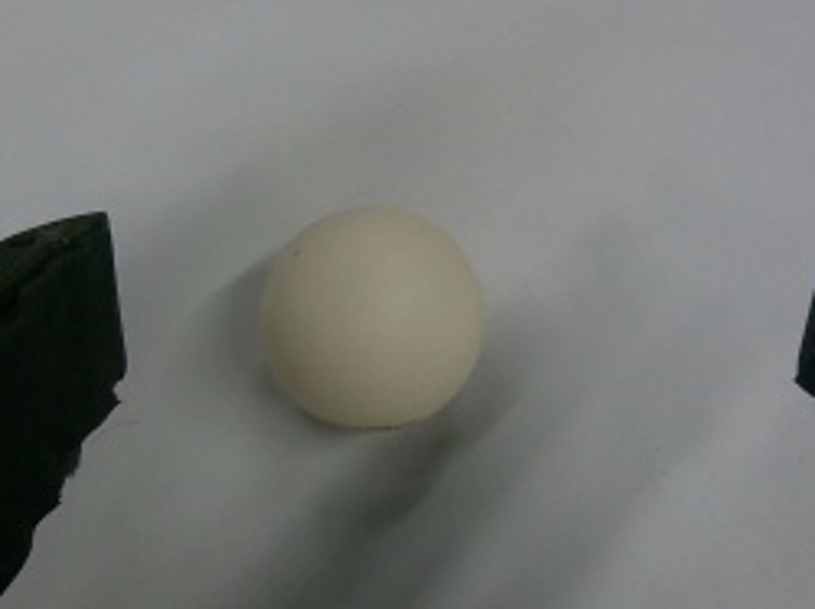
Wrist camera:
Query: Does the cream ping-pong ball fit in 79mm of space side to side?
Result: Yes.
Query: What's the depth to the cream ping-pong ball?
Result: The cream ping-pong ball is at a depth of 113mm.
